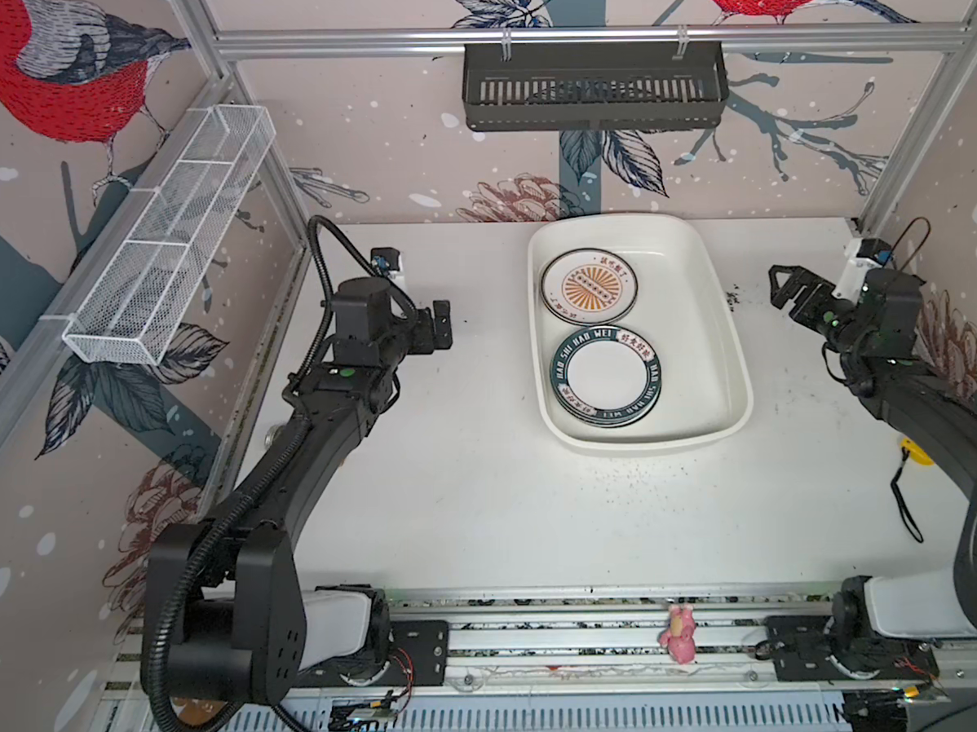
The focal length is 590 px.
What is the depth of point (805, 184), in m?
1.206
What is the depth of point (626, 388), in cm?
95.9
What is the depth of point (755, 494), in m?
0.884
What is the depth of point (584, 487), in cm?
88.8
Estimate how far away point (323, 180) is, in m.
1.190
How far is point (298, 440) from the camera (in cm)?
53.4
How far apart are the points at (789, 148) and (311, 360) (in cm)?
93.2
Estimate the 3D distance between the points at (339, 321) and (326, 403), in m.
0.103
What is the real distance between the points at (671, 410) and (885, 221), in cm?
65.3
